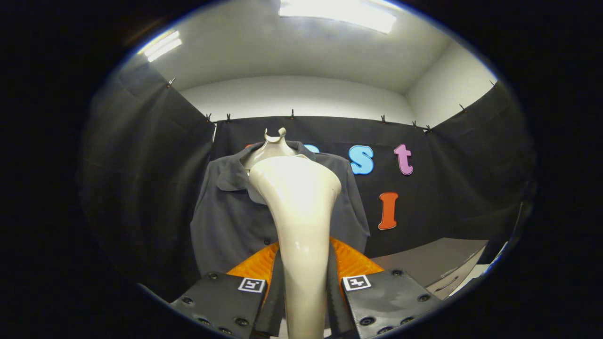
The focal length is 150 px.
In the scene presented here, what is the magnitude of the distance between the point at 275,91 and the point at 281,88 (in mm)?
116

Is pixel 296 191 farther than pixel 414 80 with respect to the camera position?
No

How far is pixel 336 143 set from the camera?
1167 mm

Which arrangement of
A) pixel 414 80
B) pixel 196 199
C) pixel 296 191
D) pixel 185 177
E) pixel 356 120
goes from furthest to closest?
pixel 414 80 > pixel 356 120 > pixel 196 199 > pixel 185 177 > pixel 296 191

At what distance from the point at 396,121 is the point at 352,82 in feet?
3.835

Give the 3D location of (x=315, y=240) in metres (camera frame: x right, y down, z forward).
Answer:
(0.008, 0.055, 0.105)

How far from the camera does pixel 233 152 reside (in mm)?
1138

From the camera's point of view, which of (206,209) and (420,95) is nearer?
(206,209)

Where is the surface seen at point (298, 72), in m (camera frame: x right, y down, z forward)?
(-0.125, -2.081, 2.132)

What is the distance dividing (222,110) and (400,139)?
2.386 m

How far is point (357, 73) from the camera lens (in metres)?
2.013

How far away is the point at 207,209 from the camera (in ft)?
1.077

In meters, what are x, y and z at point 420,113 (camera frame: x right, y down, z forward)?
(1.957, -1.224, 1.867)

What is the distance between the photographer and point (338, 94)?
209.8cm

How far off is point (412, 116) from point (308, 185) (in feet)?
9.780

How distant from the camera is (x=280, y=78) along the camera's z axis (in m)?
2.177

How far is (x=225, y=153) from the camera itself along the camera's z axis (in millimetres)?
1140

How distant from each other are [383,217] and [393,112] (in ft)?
6.782

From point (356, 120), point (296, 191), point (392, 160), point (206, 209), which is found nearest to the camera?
point (296, 191)

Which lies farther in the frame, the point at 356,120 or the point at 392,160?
the point at 356,120

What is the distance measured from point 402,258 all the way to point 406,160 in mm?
1007

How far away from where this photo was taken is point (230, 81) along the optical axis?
2156 millimetres

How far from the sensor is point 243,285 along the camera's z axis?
0.185 ft
